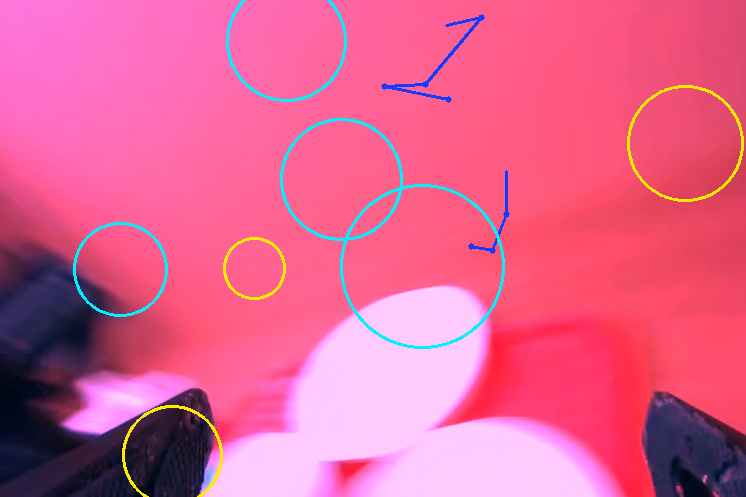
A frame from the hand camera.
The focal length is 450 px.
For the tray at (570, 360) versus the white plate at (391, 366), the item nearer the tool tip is the tray.
